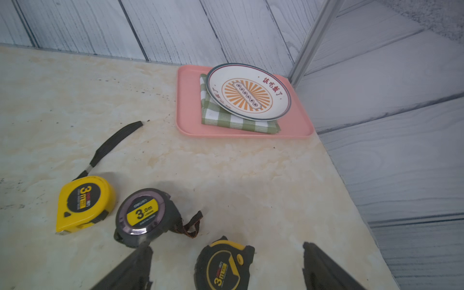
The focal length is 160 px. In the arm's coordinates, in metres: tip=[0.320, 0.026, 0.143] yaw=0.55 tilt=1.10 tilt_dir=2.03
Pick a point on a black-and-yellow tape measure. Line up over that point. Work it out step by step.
Black-and-yellow tape measure: pixel (223, 266)
Where the gripper would land: (212, 262)
Offset right in the image ~ 0.012 m
Offset up in the image ~ -0.003 m
Image right, in the arm's axes = (cos(yaw), sin(yaw)) = (cos(0.55), sin(0.55)) = (0.853, 0.523)
Image up, in the arm's axes = (-sin(yaw), cos(yaw)) = (-0.523, 0.853)
Move = offset right * image right + offset up * image up = 0.012 * (0.853, 0.523) + (-0.003) * (-0.523, 0.853) = (0.012, 0.004) m
New position = tip + move = (0.320, 0.026) + (0.012, 0.004) = (0.332, 0.030) m
Distance to move = sqrt(0.012**2 + 0.004**2) = 0.013 m
Lined up to begin with (within 0.02 m)? 0.013 < 0.02, so yes
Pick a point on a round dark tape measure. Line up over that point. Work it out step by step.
Round dark tape measure: pixel (145, 216)
Where the gripper would land: (212, 262)
Offset right in the image ~ -0.079 m
Offset up in the image ~ 0.039 m
Image right, in the arm's axes = (cos(yaw), sin(yaw)) = (cos(0.55), sin(0.55)) = (0.853, 0.523)
Image up, in the arm's axes = (-sin(yaw), cos(yaw)) = (-0.523, 0.853)
Move = offset right * image right + offset up * image up = -0.079 * (0.853, 0.523) + 0.039 * (-0.523, 0.853) = (-0.088, -0.008) m
New position = tip + move = (0.320, 0.026) + (-0.088, -0.008) = (0.232, 0.018) m
Distance to move = sqrt((-0.088)**2 + (-0.008)**2) = 0.088 m
Lined up to begin with (within 0.02 m)? 0.088 >= 0.02, so no
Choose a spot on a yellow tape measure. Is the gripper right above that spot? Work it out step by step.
Yellow tape measure: pixel (85, 203)
Where the gripper would land: (212, 262)
Offset right in the image ~ -0.155 m
Offset up in the image ~ 0.054 m
Image right, in the arm's axes = (cos(yaw), sin(yaw)) = (cos(0.55), sin(0.55)) = (0.853, 0.523)
Image up, in the arm's axes = (-sin(yaw), cos(yaw)) = (-0.523, 0.853)
Move = offset right * image right + offset up * image up = -0.155 * (0.853, 0.523) + 0.054 * (-0.523, 0.853) = (-0.160, -0.035) m
New position = tip + move = (0.320, 0.026) + (-0.160, -0.035) = (0.160, -0.009) m
Distance to move = sqrt((-0.160)**2 + (-0.035)**2) = 0.164 m
Lined up (within 0.02 m)? 0.164 >= 0.02, so no
